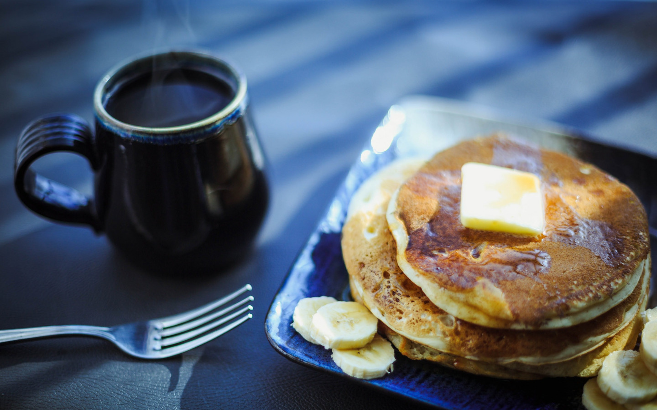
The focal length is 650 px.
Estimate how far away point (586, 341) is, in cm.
27.1
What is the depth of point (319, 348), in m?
0.286
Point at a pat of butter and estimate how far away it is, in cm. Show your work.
Position in the image: (501, 200)
Edges: (462, 185), (544, 216)
Apparent size = √((544 − 462)² + (216 − 185)²) = 88 px
Real size ≈ 4.0 cm
Depth = focal length × real size ÷ apparent size = 650 × 4.0 ÷ 88 = 29.5 cm
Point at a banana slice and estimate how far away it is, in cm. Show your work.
Position in the image: (343, 325)
Edges: (310, 326), (377, 323)
Apparent size = √((377 − 310)² + (326 − 323)²) = 67 px
Real size ≈ 2.9 cm
Depth = focal length × real size ÷ apparent size = 650 × 2.9 ÷ 67 = 28.1 cm
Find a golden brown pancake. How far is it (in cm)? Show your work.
Position in the image: (434, 320)
Edges: (342, 241), (579, 354)
Apparent size = √((579 − 342)² + (354 − 241)²) = 263 px
Real size ≈ 11.4 cm
Depth = focal length × real size ÷ apparent size = 650 × 11.4 ÷ 263 = 28.2 cm
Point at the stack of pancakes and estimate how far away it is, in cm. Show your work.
Position in the image: (499, 269)
Edges: (341, 243), (646, 288)
Apparent size = √((646 − 341)² + (288 − 243)²) = 308 px
Real size ≈ 13.5 cm
Depth = focal length × real size ÷ apparent size = 650 × 13.5 ÷ 308 = 28.5 cm
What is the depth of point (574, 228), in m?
0.297
